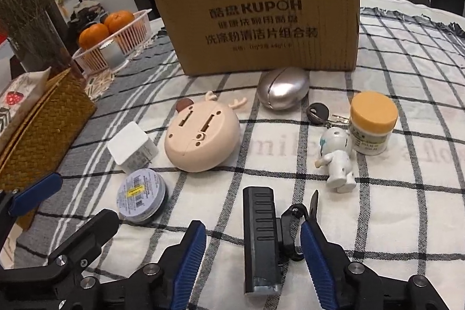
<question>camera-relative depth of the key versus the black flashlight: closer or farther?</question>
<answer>farther</answer>
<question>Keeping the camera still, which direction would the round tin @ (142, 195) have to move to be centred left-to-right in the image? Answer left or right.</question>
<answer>right</answer>
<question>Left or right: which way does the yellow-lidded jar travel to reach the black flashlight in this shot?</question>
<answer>left</answer>
